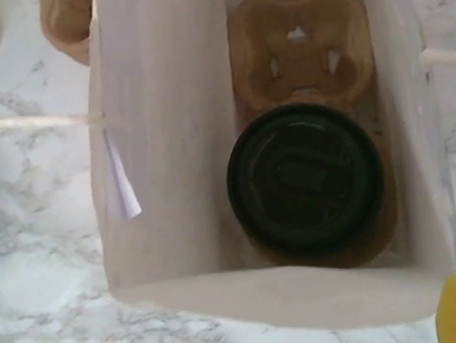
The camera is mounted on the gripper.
Query: If a horizontal line swept up the image from its bottom edge, which would it touch first, the cardboard carrier or the takeout coffee?
Result: the takeout coffee
Query: Trimming the image from the top edge downward, which of the takeout coffee or the cardboard carrier stays visible longer?
Result: the takeout coffee
Query: A card covers exactly one half of the image, right or left. Which half must it be if the cardboard carrier is showing?
Result: left
